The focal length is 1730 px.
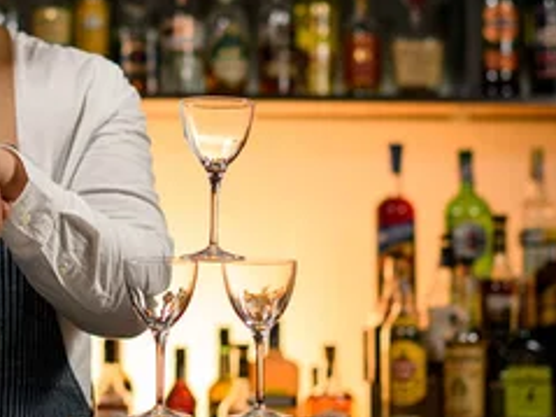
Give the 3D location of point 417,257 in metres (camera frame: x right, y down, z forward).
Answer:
(0.26, 0.09, 3.25)

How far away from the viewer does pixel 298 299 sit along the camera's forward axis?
3.23m

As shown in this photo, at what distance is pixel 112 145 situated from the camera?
5.92ft

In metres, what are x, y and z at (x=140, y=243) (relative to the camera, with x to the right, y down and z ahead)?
(-0.13, 0.03, 1.63)

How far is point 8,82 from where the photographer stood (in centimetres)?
187

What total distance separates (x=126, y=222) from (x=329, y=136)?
62.4 inches

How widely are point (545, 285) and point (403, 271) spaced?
0.81 feet

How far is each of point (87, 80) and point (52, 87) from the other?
0.04 m

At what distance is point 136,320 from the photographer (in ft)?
5.33

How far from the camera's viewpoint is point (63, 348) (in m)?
1.75

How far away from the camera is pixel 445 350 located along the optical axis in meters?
2.94

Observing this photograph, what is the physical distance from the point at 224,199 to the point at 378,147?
0.30 metres

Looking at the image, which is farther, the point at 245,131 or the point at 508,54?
the point at 508,54

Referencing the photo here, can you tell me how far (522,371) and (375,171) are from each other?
0.55m

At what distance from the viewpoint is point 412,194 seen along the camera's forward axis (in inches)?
129

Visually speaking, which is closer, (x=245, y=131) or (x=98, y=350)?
(x=245, y=131)

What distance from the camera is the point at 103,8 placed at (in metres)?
3.06

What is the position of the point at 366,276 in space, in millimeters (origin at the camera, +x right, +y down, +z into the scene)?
(165, 126, 3268)

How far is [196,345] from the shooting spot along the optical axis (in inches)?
125

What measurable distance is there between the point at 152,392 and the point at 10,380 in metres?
1.42
